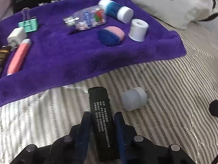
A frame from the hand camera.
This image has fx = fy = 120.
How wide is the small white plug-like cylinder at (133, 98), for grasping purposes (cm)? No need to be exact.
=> 3
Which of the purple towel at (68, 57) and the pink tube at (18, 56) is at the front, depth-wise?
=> purple towel
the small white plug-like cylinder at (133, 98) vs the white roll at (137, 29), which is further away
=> white roll
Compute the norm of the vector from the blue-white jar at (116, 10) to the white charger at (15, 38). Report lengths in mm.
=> 199
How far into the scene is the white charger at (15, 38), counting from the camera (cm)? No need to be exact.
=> 16
